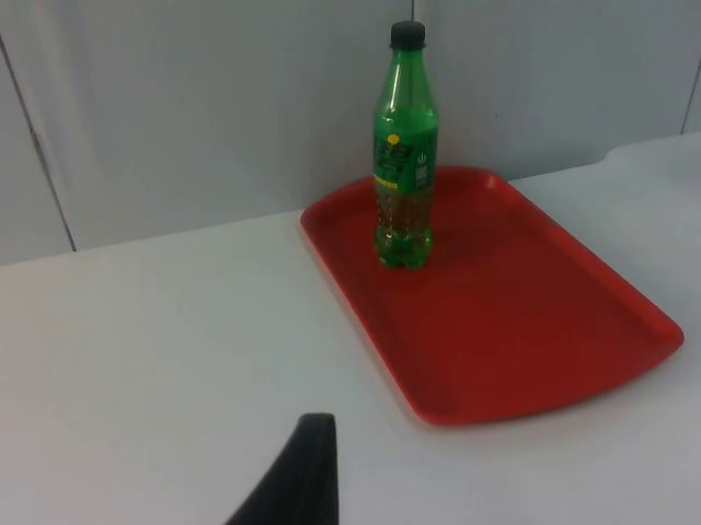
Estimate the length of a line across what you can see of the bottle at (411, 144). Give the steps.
Physical size ~ 5.6 cm
Opposite edges: (374, 144), (436, 144)
Size in the image = 436 - 374 = 62 px
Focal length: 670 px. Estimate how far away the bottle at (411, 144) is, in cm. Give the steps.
Distance from the camera = focal length * physical size / size in the image = 670 * 5.6 / 62 = 60.5 cm
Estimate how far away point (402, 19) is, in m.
0.669
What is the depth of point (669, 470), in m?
0.486
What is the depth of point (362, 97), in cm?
71.0
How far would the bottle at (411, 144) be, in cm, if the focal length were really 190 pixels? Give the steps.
Distance from the camera = focal length * physical size / size in the image = 190 * 5.6 / 62 = 17.2 cm
